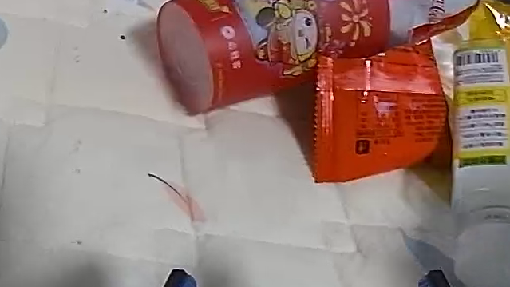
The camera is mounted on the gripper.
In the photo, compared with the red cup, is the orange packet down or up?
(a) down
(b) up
a
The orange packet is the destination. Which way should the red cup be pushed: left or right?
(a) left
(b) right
b
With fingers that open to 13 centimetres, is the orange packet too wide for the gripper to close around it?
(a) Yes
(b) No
b
